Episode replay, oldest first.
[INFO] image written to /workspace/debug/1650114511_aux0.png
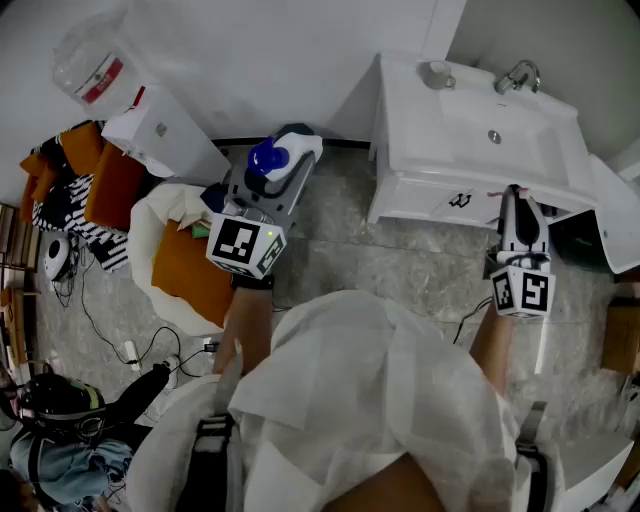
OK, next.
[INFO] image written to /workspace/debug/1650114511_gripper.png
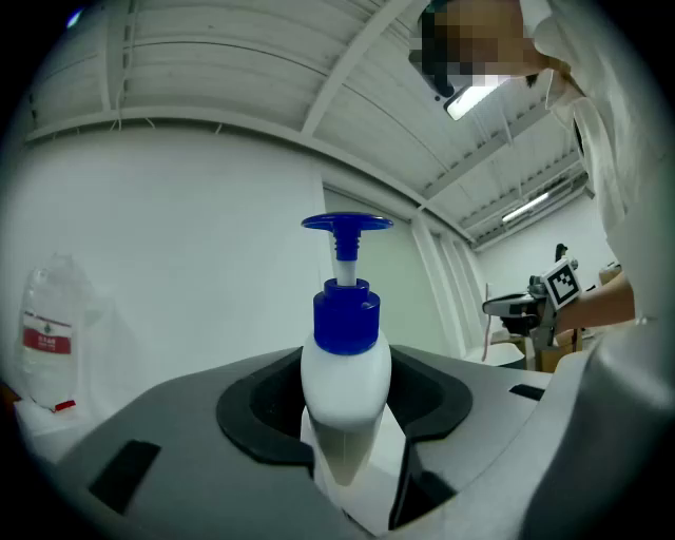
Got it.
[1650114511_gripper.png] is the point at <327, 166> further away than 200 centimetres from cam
No.
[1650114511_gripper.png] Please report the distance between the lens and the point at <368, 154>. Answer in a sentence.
It's 154.6 centimetres away.
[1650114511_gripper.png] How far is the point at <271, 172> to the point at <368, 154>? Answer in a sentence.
It's about 113.4 centimetres.
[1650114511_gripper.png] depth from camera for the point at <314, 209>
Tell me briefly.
Approximately 110.4 centimetres.
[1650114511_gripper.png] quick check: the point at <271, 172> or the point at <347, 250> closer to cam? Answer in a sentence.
The point at <347, 250> sits closer.
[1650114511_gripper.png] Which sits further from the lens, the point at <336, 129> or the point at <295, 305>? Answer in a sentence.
That would be the point at <336, 129>.
